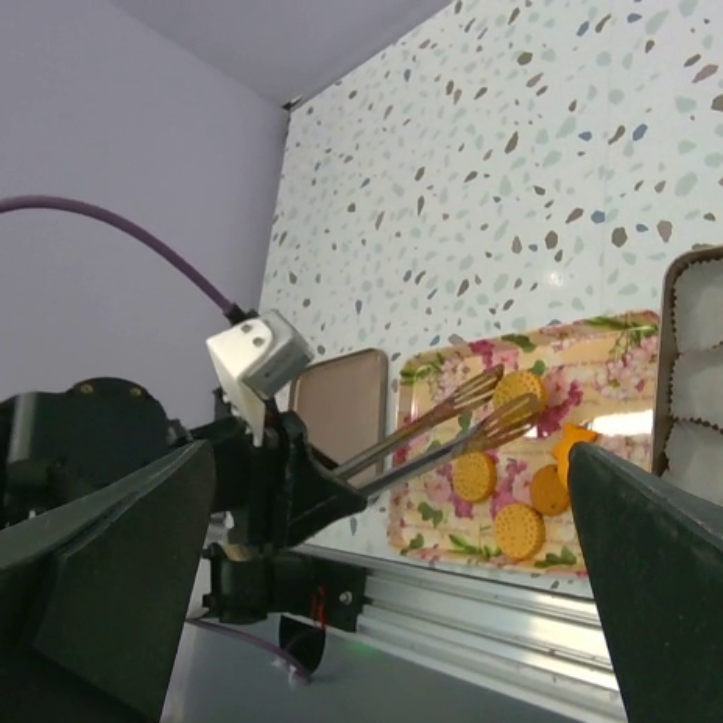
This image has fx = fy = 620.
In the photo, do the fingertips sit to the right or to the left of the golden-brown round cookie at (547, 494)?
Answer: Left.
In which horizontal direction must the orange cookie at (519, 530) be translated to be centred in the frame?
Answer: Left.
